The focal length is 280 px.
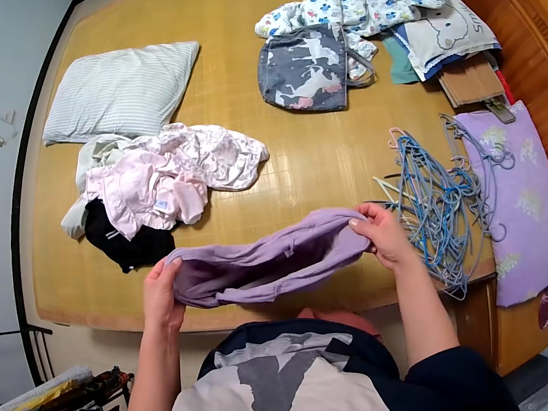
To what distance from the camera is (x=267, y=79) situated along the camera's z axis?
0.843 m

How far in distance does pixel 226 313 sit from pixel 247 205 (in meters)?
0.338

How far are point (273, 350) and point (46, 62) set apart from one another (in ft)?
9.486

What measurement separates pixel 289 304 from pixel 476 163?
728 mm

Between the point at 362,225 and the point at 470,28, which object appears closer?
the point at 362,225

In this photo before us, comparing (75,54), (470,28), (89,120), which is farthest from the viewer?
(75,54)

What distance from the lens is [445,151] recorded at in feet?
2.535

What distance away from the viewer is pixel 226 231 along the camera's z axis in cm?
80.1

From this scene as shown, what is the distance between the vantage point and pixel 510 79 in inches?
27.79

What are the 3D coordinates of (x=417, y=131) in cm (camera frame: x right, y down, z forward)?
(46.9, -23.9, 80.9)

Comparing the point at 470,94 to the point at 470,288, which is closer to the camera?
the point at 470,94

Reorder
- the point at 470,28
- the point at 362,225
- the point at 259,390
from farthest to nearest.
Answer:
1. the point at 470,28
2. the point at 362,225
3. the point at 259,390

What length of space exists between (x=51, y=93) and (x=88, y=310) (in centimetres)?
111.8

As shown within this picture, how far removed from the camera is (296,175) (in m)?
0.822

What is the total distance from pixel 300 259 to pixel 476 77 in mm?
899

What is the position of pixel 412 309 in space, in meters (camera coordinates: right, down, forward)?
(0.211, 0.163, 0.372)

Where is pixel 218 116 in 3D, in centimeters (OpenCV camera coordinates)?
(-18.5, -29.0, 88.1)

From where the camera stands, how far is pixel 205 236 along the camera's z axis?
0.805 metres

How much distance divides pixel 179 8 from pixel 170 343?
4.446 feet

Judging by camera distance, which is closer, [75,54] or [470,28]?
[470,28]

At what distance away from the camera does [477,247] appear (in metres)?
0.696

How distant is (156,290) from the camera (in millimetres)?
367

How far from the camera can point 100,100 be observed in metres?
0.845
